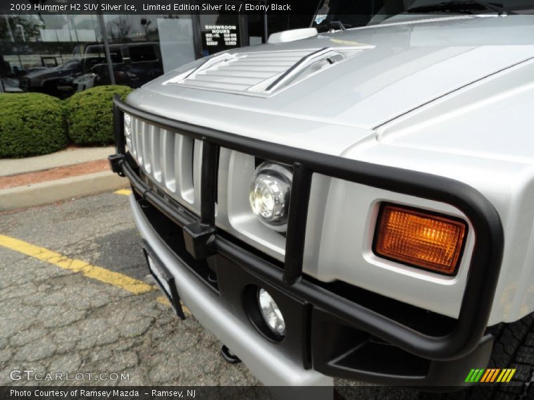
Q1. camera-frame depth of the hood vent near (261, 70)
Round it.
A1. Roughly 195cm from the viewpoint.

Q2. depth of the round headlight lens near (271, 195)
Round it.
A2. Roughly 143cm from the viewpoint.

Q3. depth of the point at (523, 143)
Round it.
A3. Roughly 123cm from the viewpoint.

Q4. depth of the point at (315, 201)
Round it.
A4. Roughly 134cm from the viewpoint.

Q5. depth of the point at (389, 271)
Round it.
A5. Roughly 129cm from the viewpoint.

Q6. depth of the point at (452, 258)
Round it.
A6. Roughly 122cm from the viewpoint.

